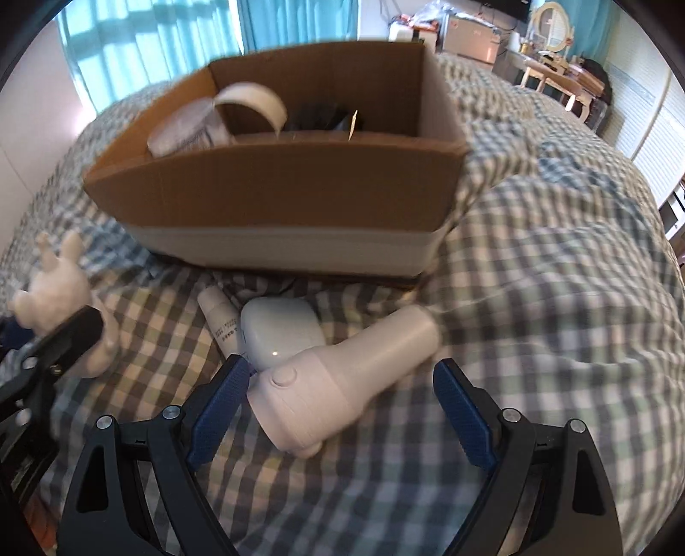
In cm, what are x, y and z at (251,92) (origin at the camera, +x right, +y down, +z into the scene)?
(-8.0, -17.2, 17.6)

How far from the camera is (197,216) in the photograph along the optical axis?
11.4 cm

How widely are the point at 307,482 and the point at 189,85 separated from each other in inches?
12.82

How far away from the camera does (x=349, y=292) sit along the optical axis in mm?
167

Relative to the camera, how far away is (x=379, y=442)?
0.115m

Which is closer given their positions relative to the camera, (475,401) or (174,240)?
(475,401)

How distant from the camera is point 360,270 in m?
0.148

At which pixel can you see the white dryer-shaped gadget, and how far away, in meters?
(338, 377), 0.109 meters

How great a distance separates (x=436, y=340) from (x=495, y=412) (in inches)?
2.80

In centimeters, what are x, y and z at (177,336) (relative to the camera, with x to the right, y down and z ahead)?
(-10.8, 3.2, 14.7)

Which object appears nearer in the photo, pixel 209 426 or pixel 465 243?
pixel 209 426

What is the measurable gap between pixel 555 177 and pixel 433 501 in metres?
0.299

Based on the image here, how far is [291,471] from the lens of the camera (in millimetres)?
120

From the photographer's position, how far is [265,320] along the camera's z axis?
5.67 inches

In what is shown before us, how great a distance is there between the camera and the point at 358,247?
12.6 centimetres

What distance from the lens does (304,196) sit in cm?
9.8

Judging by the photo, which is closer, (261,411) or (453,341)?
(261,411)

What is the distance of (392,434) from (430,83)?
0.222 m
